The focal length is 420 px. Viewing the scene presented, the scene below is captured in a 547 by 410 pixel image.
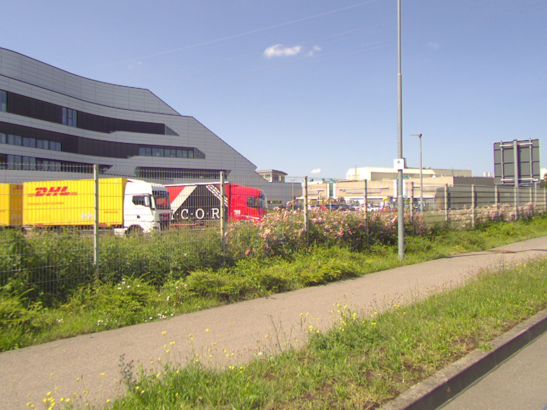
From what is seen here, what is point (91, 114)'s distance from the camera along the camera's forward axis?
67676 mm

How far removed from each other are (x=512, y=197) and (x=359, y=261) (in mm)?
13615

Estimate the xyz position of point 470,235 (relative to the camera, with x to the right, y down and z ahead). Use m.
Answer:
(6.19, 0.92, 14.37)

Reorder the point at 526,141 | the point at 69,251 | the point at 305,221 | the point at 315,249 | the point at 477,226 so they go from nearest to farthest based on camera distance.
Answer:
the point at 69,251 → the point at 315,249 → the point at 305,221 → the point at 477,226 → the point at 526,141

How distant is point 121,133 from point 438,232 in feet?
222

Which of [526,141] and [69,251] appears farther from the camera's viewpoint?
[526,141]

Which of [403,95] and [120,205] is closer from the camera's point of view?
[403,95]

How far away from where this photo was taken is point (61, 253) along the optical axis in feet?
19.7

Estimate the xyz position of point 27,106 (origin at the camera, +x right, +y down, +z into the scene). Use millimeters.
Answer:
(-34186, -13087, 55038)

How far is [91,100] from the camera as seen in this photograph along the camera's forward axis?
6965 centimetres

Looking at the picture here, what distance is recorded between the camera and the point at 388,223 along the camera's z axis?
12607 mm

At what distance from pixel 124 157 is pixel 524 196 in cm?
6469

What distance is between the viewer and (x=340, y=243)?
428 inches

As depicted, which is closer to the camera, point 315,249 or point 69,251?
point 69,251

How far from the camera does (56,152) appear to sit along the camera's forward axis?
6030 cm

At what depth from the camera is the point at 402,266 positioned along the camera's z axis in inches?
393

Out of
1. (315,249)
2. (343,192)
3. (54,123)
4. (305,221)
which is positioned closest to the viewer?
(315,249)

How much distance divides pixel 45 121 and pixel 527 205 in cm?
5890

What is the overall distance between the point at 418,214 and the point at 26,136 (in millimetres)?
57391

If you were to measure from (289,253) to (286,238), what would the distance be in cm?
38

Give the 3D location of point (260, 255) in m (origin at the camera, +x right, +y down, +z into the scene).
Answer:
(-0.27, 0.98, 8.58)

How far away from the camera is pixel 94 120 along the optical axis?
224 ft

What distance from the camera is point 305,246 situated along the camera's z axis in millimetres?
9813
